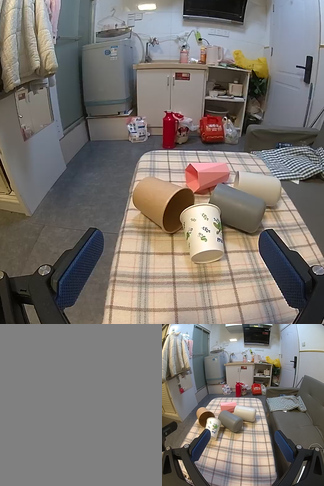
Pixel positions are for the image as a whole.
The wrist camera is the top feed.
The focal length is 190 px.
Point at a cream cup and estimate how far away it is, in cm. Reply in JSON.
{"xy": [258, 188], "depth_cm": 37.8}
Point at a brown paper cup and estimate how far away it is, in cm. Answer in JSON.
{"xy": [164, 203], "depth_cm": 30.0}
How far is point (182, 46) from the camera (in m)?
1.86
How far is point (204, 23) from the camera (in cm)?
172.0
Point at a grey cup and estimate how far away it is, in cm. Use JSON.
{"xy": [237, 208], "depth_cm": 32.6}
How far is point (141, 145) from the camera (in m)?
1.88
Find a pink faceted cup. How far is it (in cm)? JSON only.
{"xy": [206, 176], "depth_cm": 42.5}
